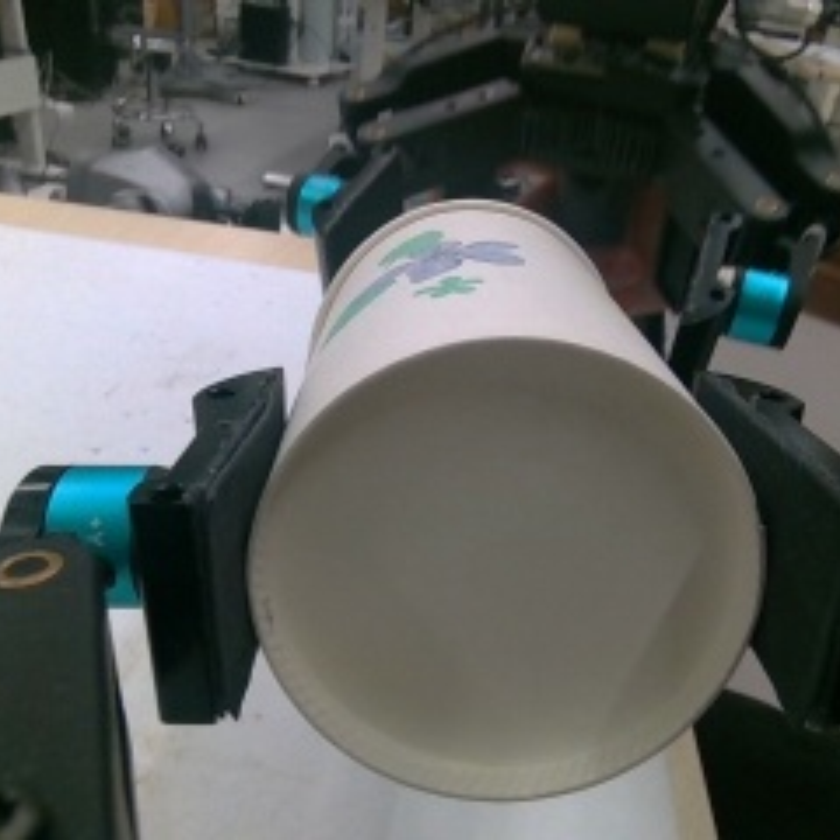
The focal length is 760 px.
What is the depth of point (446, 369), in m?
0.075
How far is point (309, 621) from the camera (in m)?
0.082
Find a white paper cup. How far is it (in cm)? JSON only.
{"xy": [505, 540], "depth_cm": 8.0}
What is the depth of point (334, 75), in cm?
500.8
